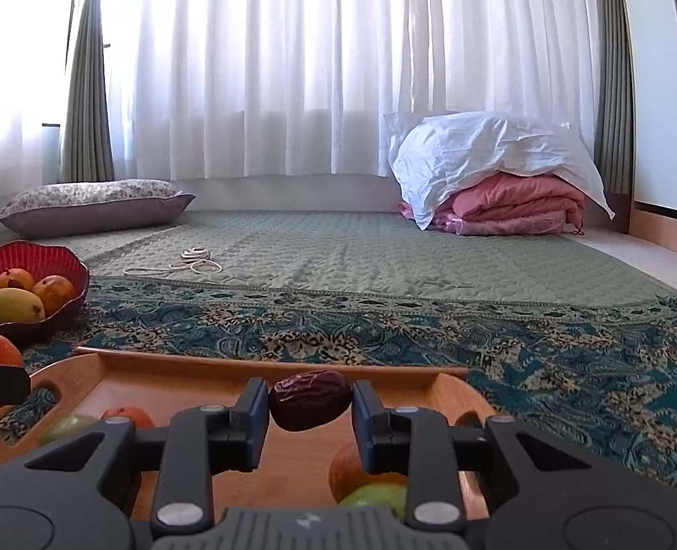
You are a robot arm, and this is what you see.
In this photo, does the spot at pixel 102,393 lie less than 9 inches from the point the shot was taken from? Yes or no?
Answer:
no
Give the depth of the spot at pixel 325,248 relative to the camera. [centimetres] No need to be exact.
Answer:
I'd estimate 105 centimetres.
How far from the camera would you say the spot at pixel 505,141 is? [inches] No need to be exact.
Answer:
52 inches, roughly.
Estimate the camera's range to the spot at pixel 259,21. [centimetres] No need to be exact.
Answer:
I'd say 154 centimetres.
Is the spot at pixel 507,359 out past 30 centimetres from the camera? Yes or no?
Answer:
yes
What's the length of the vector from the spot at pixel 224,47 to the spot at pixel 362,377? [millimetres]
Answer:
Around 1636 millimetres.
